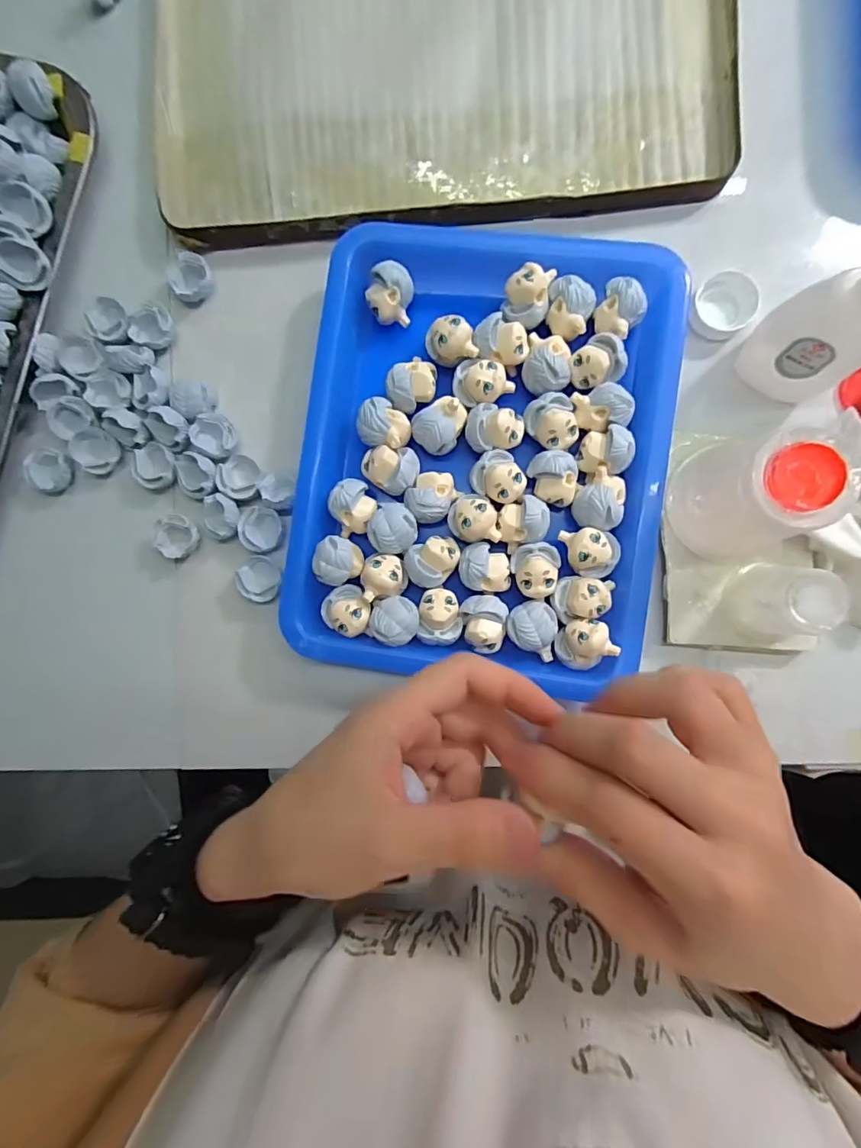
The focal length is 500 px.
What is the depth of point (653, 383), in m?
0.236
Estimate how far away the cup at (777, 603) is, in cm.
22.7
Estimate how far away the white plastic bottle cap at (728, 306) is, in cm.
25.3
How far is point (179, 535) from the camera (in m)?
0.266
